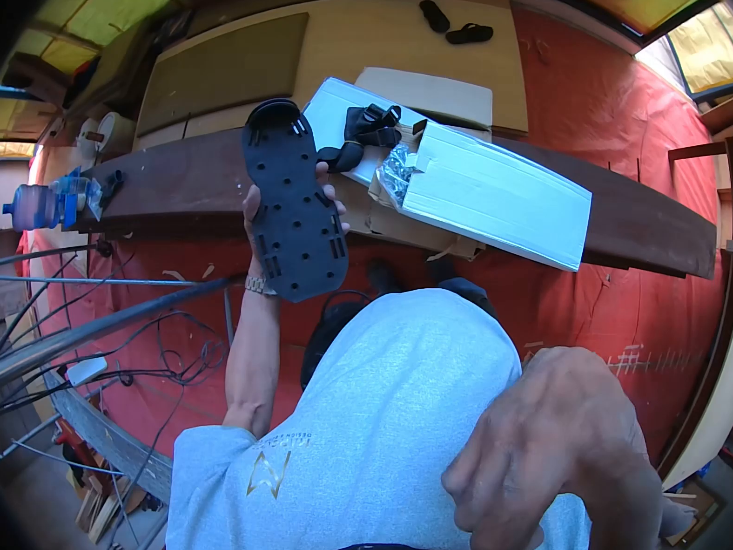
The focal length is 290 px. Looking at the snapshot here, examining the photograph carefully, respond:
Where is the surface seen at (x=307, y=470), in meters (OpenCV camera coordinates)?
(-0.052, 0.160, 0.193)

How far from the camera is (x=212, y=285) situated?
87.6cm

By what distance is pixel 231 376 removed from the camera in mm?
396

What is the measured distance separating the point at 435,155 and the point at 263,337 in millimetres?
379

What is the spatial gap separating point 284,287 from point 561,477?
38.4cm

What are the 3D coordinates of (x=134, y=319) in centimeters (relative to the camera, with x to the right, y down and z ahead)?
(-59.5, 10.9, 54.2)

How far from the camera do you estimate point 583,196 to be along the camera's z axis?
0.376 metres

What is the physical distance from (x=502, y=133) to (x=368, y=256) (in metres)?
0.894

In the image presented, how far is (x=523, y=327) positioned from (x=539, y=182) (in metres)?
1.186

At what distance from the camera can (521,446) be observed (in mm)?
89

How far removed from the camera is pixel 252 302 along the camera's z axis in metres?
0.423

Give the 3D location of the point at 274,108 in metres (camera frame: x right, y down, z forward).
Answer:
(-0.141, -0.248, 0.359)

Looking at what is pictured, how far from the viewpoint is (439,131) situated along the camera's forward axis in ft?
1.271

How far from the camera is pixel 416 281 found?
4.290 ft

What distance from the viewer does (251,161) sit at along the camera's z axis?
14.12 inches

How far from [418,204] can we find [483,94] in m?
0.284

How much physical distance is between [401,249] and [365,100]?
86.8 centimetres

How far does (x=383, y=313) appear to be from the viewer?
379mm
